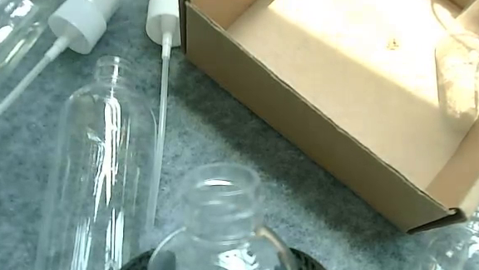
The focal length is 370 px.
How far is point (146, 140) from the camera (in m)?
0.188
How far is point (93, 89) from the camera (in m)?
0.195
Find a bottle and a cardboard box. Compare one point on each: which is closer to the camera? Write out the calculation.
Bottle: pixel (102, 167), depth ≈ 18.2 cm
Cardboard box: pixel (332, 62), depth ≈ 21.3 cm
Compare the depths: 18.2 < 21.3
Closer: bottle
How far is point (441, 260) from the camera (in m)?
0.184
